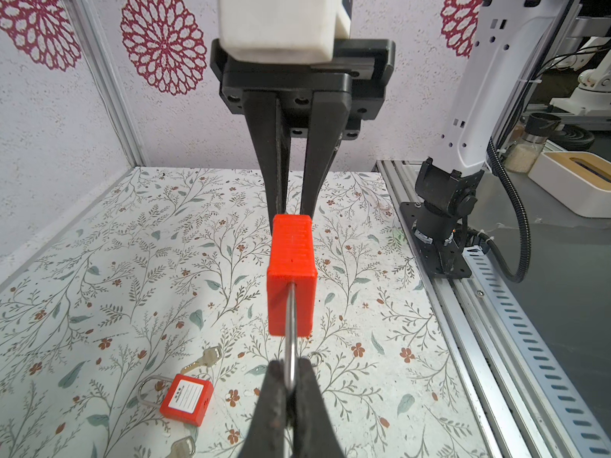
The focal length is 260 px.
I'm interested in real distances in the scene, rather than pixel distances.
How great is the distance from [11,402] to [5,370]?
0.169 feet

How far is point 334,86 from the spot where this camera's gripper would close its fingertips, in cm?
12.6

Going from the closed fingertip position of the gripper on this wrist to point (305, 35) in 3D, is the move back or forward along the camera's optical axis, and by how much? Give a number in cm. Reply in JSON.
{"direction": "back", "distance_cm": 2.2}

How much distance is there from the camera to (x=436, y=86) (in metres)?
0.656

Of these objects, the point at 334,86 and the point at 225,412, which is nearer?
the point at 334,86

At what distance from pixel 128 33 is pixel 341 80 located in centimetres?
73.3

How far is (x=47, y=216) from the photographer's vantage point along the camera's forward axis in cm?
52.2

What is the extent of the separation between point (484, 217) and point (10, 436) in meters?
0.806

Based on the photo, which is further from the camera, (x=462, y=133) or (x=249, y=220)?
(x=249, y=220)

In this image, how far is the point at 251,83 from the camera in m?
0.134

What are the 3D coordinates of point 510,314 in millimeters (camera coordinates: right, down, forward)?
(301, 118, 402)

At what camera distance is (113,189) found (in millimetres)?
630

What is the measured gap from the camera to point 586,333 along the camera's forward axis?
1.265 feet

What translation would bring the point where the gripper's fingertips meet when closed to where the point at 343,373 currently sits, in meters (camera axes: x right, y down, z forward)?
(0.053, 0.121, 0.235)

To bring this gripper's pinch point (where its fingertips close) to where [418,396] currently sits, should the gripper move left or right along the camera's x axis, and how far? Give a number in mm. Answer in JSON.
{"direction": "right", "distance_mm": 140}

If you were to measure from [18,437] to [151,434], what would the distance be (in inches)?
5.81

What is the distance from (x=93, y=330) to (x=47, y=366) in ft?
0.192

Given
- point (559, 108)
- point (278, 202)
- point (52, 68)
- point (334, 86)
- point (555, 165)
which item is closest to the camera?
point (334, 86)

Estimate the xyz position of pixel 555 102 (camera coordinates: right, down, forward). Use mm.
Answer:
(955, -457, 1053)

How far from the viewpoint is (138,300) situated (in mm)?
395

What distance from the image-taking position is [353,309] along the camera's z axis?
398 mm

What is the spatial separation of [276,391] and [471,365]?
0.367 meters

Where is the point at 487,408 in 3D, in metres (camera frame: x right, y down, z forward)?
(0.208, 0.193, 0.312)

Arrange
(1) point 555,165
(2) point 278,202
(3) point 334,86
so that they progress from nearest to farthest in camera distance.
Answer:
(3) point 334,86 < (2) point 278,202 < (1) point 555,165

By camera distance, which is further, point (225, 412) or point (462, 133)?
point (462, 133)

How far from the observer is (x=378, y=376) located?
330mm

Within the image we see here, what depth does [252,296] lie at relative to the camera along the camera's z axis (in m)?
0.410
